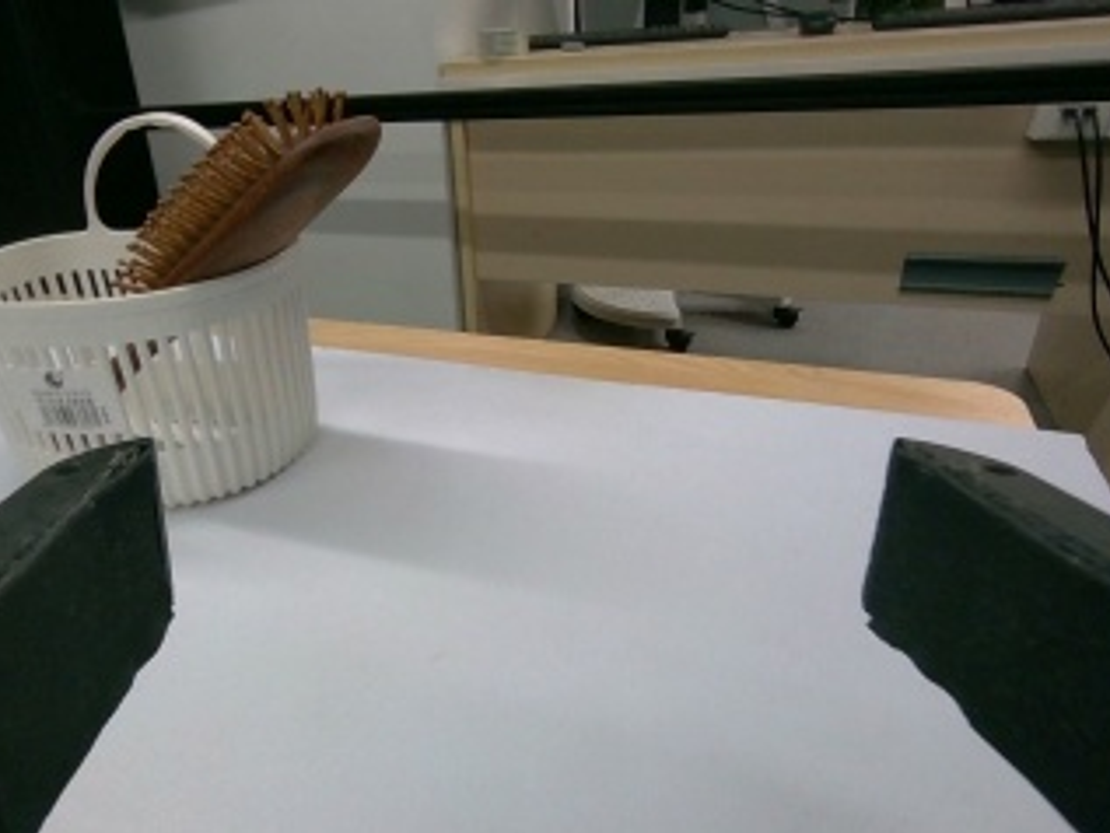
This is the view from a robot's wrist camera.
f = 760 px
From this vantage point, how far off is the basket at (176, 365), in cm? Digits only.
30.6
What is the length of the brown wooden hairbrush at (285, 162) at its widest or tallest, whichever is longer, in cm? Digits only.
10.3
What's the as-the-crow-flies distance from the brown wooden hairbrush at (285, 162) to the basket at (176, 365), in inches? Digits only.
3.7
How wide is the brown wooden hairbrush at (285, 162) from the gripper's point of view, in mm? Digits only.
45
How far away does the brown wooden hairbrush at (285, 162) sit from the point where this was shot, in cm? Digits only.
26.5
